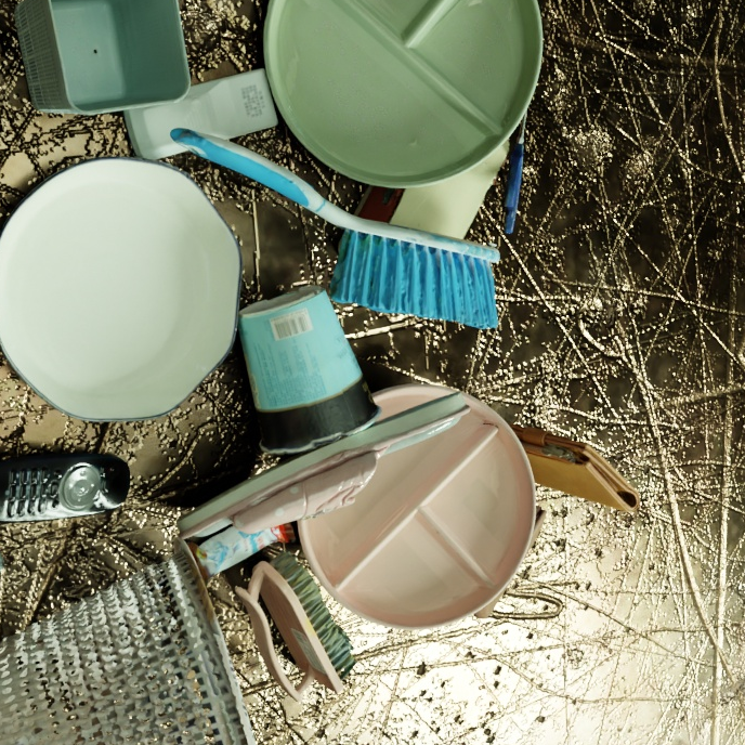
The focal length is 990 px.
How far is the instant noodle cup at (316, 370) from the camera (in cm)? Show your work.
Endpoints: (277, 296), (327, 443)
Actual span ≈ 13.3 cm
Span in pixels = √((327 − 277)² + (443 − 296)²) = 155 px
Depth = focal length × actual span ÷ span in pixels = 990 × 13.3 ÷ 155 = 84.9 cm
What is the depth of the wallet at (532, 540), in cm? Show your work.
Endpoints: (543, 508), (483, 618)
Actual span ≈ 12.7 cm
Span in pixels = √((543 − 483)² + (618 − 508)²) = 125 px
Depth = focal length × actual span ÷ span in pixels = 990 × 12.7 ÷ 125 = 100.6 cm
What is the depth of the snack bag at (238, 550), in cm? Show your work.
Endpoints: (199, 564), (292, 525)
Actual span ≈ 9.0 cm
Span in pixels = √((292 − 199)² + (564 − 525)²) = 101 px
Depth = focal length × actual span ÷ span in pixels = 990 × 9.0 ÷ 101 = 88.2 cm
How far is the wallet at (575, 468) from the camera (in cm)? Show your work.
Endpoints: (512, 426), (638, 508)
Actual span ≈ 15.1 cm
Span in pixels = √((638 − 512)² + (508 − 426)²) = 150 px
Depth = focal length × actual span ÷ span in pixels = 990 × 15.1 ÷ 150 = 99.7 cm
